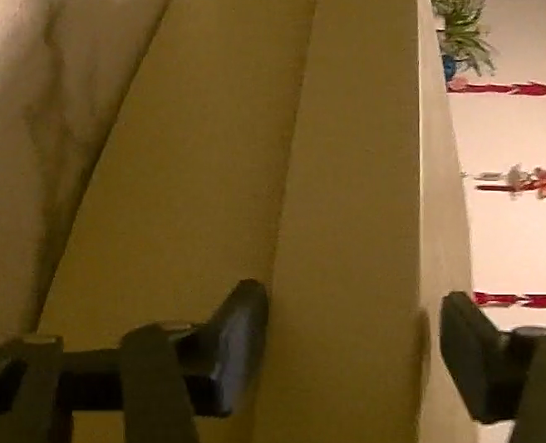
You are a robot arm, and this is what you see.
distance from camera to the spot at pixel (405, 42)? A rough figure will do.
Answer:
Around 18 centimetres.
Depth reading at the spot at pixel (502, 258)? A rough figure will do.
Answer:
I'd estimate 244 centimetres.
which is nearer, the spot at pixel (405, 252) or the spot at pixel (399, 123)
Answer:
It looks like the spot at pixel (405, 252) is nearer.
